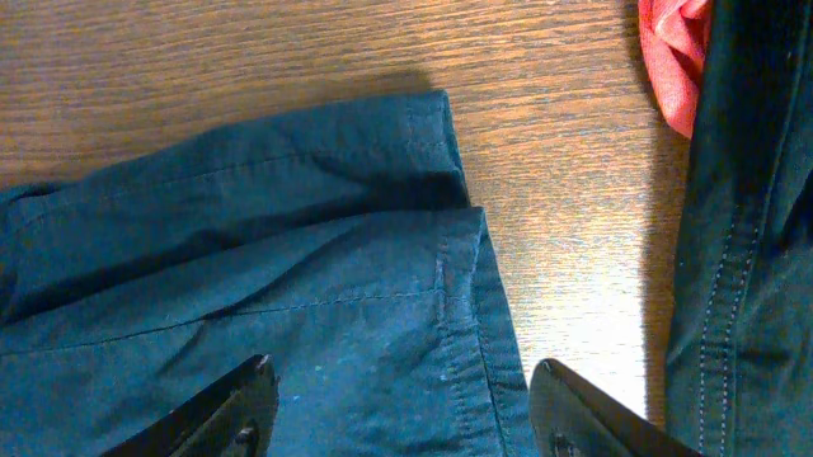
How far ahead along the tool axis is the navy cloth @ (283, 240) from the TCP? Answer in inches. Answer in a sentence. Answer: Depth-wise, along the approach, the navy cloth @ (283, 240) lies in front of the fingers by 2.6 in.
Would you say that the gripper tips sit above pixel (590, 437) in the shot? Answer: Yes.
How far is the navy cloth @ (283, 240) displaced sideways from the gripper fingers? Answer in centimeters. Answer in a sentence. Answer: The side-to-side move that centers the gripper on the navy cloth @ (283, 240) is 4.5 cm left.
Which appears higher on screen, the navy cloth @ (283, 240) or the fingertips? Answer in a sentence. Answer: In the picture, the navy cloth @ (283, 240) appears higher than the fingertips.
